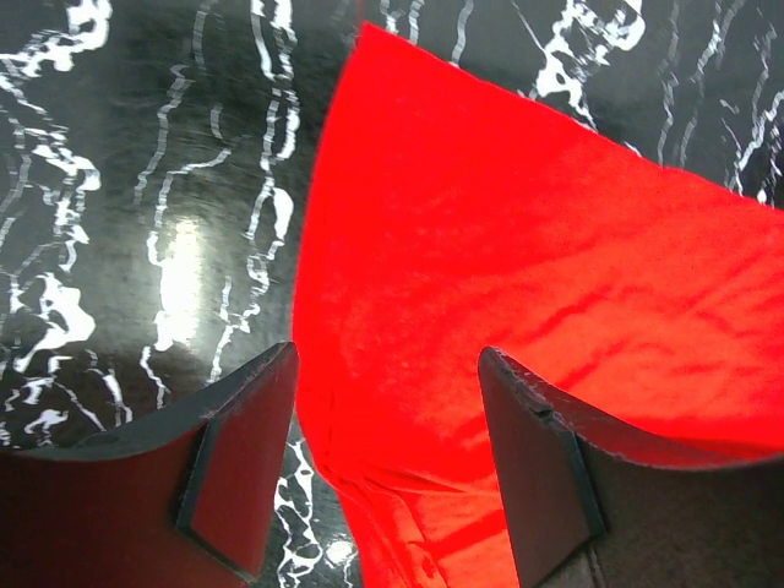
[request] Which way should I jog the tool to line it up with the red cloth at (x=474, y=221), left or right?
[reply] In this image, the red cloth sits on the gripper's right.
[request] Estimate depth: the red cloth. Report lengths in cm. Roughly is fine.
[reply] The red cloth appears at a camera distance of 29 cm.
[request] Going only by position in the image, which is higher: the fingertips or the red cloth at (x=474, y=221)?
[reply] In the image, the red cloth at (x=474, y=221) appears higher than the fingertips.
